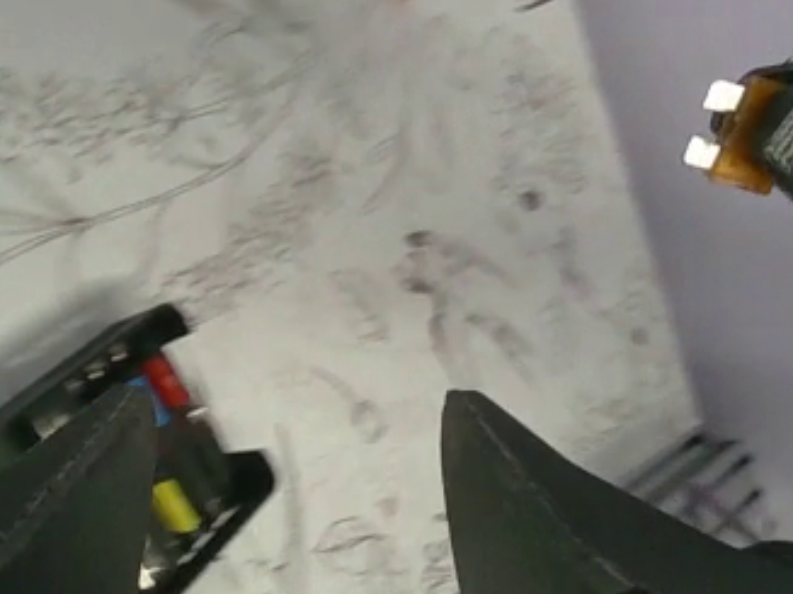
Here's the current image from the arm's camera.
How far are you from the yellow fuse at pixel column 173, row 507? Measure from the fingertips.
A. 195 mm
B. 396 mm
C. 96 mm
D. 805 mm
A.
